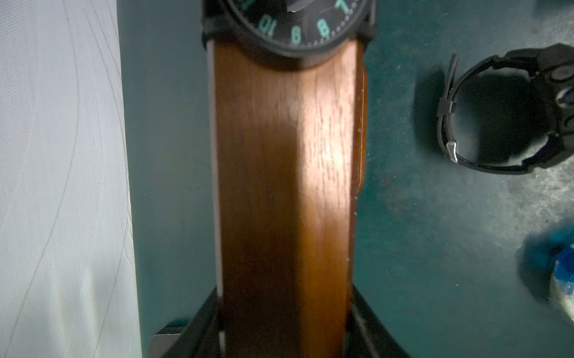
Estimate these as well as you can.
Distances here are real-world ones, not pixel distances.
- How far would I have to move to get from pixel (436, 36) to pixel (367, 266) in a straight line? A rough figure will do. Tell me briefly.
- Close to 0.19 meters.
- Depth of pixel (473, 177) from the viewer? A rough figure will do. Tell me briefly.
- The camera is 0.16 meters from pixel (473, 177).
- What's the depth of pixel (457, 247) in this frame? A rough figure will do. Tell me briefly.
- Its depth is about 0.16 meters.
